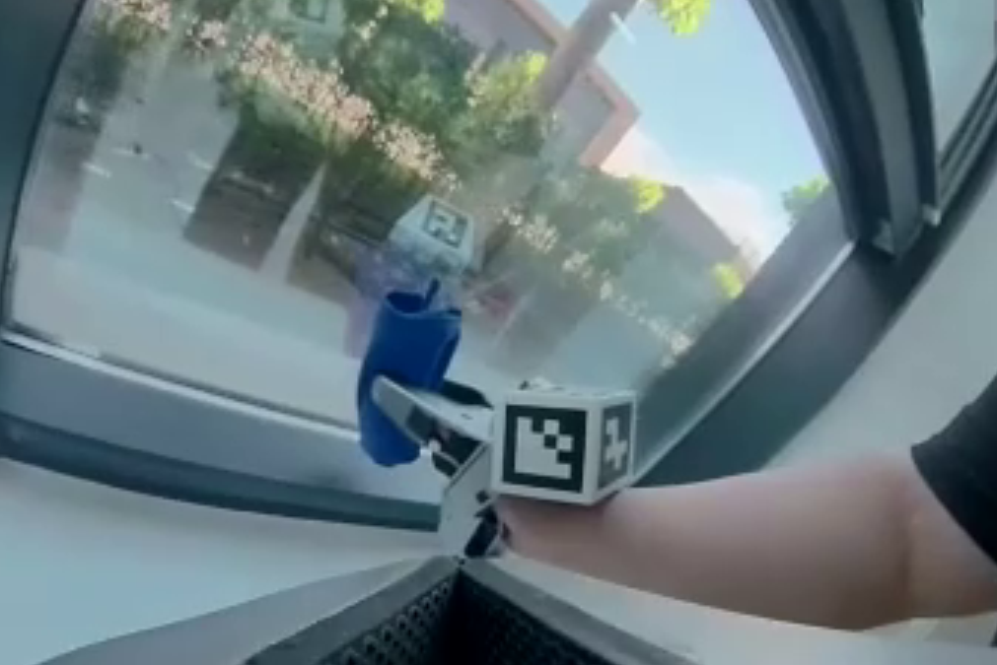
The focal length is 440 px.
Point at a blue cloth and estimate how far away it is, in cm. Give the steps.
Pixel: (415, 332)
Edge pixels: (362, 360), (435, 386)
Apparent span = sqrt((435 - 362)^2 + (386 - 360)^2) = 77 px
Real span ≈ 6.2 cm
Depth = focal length * real span / apparent span = 440 * 6.2 / 77 = 35.4 cm
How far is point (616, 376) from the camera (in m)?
0.62
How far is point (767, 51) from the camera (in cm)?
35.6
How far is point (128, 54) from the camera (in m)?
0.23
